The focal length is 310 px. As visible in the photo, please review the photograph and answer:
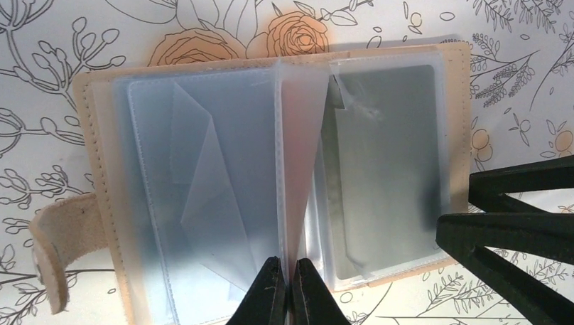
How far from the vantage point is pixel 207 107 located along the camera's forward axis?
0.106 m

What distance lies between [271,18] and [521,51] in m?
0.127

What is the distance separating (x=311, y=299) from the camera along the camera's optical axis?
6.5cm

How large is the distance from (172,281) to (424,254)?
0.112 m

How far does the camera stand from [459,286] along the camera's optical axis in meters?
0.164

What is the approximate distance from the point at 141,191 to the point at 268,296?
0.066 metres

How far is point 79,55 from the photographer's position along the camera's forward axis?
0.340 ft

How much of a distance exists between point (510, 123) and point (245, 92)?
5.45 inches

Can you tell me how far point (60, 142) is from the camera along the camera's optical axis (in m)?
0.106

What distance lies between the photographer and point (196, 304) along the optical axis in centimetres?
12.1

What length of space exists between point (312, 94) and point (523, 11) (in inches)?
4.77

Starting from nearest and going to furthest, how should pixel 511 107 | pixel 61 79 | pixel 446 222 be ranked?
pixel 61 79 → pixel 446 222 → pixel 511 107

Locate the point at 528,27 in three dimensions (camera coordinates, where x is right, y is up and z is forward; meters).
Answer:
(0.119, 0.067, 0.152)

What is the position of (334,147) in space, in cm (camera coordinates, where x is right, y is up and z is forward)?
(1.9, 0.6, 12.2)

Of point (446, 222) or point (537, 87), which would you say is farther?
point (537, 87)

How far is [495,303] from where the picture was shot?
17.3 cm

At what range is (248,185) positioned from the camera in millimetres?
114

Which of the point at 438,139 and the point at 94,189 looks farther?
the point at 438,139

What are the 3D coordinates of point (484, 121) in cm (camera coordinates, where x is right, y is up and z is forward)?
(9.8, 2.0, 15.3)

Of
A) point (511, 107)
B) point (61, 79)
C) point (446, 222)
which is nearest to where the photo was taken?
point (61, 79)

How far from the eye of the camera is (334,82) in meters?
0.120

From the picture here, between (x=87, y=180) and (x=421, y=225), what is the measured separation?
0.140 m

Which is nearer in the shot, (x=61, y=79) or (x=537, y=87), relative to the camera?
(x=61, y=79)
